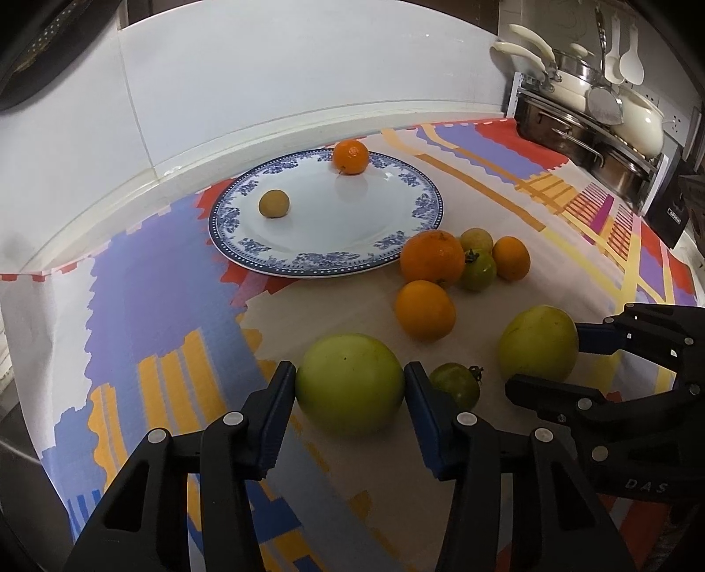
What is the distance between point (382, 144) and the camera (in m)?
0.338

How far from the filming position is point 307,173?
0.285m

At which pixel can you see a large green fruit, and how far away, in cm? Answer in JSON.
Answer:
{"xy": [350, 383], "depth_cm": 10.0}

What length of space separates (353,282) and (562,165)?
0.562 metres

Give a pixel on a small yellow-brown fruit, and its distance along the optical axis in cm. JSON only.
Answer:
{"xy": [273, 203], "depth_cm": 22.1}

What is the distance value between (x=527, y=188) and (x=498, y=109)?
15.15 inches

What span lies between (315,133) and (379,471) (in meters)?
0.361

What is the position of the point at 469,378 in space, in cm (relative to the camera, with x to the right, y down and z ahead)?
(5.9, 3.9, 11.9)

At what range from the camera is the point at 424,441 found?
0.262 feet

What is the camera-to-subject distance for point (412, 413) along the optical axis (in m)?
0.100

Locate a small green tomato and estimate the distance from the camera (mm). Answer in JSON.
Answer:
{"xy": [454, 383], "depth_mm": 117}

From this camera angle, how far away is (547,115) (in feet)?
1.170

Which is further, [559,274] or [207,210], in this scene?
[207,210]

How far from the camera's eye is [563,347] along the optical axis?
101 millimetres

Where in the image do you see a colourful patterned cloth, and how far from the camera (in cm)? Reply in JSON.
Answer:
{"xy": [167, 281], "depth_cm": 19.2}

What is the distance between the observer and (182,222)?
0.238 meters

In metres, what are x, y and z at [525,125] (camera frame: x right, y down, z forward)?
(0.414, -0.408, 0.434)

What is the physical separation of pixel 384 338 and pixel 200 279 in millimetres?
149

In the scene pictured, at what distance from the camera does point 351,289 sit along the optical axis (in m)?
0.183

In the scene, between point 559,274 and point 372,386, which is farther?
point 559,274

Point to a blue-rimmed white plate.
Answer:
(398, 237)

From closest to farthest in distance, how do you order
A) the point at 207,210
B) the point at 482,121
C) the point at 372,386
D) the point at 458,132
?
the point at 372,386, the point at 207,210, the point at 458,132, the point at 482,121
